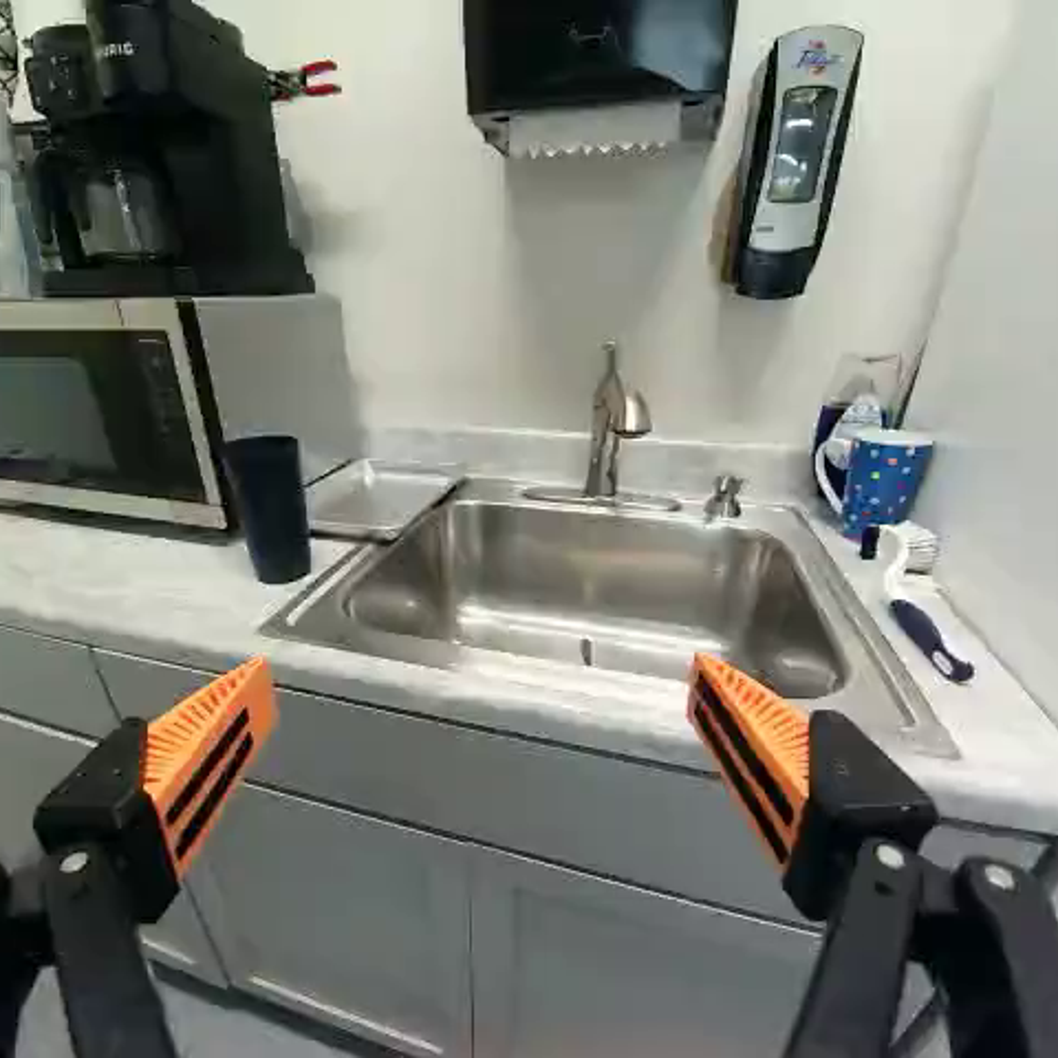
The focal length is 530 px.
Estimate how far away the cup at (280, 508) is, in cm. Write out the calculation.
Physical span ≈ 7.5 cm
Edge pixels: (240, 514), (305, 505)
Span in the image = √((305 − 240)² + (514 − 505)²) = 66 px
Distance = focal length × physical span ÷ span in the image = 530 × 7.5 ÷ 66 = 60.2 cm
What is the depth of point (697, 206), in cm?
77.1
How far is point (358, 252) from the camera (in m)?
0.932
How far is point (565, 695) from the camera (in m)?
0.462
